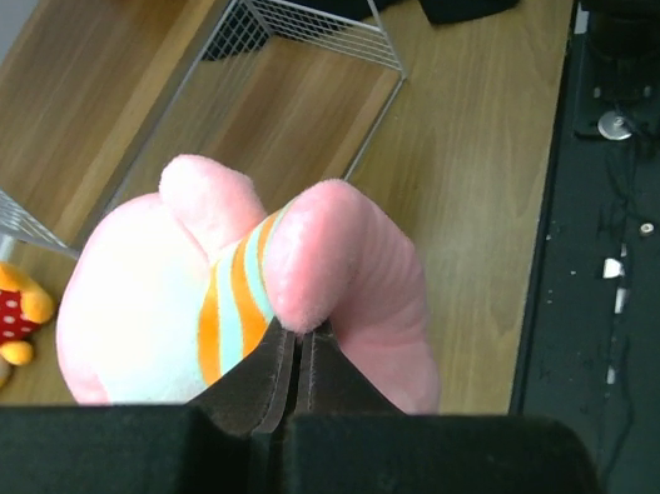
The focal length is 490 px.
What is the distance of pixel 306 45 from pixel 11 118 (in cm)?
33.7

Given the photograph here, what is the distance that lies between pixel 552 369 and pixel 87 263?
36.4 centimetres

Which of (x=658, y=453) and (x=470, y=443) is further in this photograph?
(x=658, y=453)

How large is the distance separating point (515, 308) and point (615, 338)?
0.260ft

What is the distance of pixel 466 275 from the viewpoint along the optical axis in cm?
45.1

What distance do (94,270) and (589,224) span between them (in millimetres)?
396

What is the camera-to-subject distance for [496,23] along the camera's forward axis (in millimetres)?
512

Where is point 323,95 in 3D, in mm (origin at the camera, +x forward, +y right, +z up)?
(555, -7, 170)

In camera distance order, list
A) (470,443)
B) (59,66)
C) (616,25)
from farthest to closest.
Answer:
1. (616,25)
2. (59,66)
3. (470,443)

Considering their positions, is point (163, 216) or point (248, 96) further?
point (248, 96)

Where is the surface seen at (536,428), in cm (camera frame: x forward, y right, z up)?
(3.3, 1.4, -1.2)

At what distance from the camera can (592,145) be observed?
1.442 ft

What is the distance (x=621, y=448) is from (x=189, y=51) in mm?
420

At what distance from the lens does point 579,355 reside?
0.397 m

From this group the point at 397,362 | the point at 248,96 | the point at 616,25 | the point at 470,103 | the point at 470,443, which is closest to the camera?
the point at 470,443

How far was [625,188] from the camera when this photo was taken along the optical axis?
0.418 m

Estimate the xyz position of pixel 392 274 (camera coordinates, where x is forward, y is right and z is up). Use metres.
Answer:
(0.138, 0.017, -0.008)

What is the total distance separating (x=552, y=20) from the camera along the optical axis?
0.489m

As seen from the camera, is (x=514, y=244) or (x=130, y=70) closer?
(x=130, y=70)

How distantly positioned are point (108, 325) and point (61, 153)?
206mm

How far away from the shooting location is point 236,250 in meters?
0.161

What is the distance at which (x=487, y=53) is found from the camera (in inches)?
19.94

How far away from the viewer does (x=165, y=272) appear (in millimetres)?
172
